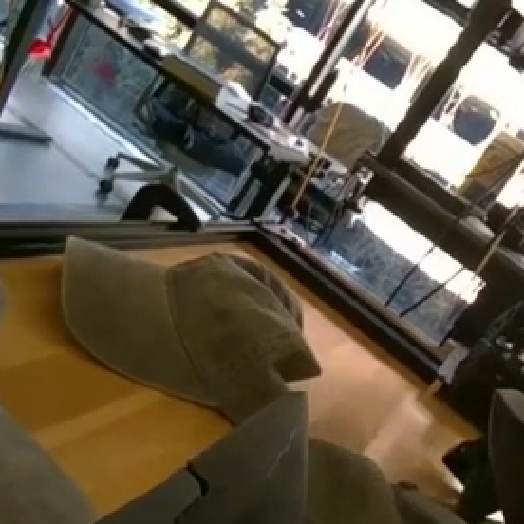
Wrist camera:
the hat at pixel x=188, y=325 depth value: 45 centimeters
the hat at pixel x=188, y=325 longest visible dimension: 20 centimeters
